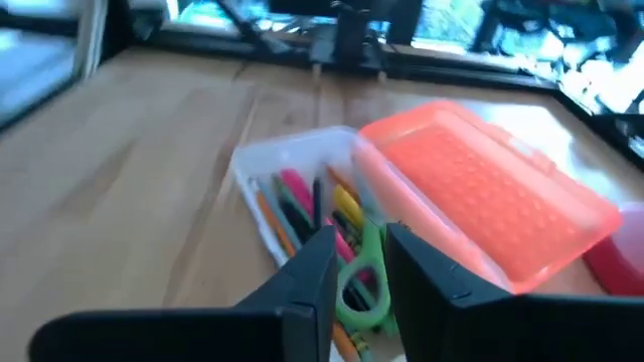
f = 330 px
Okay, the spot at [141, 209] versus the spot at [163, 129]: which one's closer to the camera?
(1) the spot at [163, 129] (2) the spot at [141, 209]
(2)

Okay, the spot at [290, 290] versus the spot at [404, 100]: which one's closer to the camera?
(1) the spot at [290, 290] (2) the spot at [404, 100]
(1)

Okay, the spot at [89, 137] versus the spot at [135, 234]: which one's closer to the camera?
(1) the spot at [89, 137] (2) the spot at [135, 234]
(2)

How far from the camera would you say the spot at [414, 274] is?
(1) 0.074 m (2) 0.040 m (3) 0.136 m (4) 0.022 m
(1)

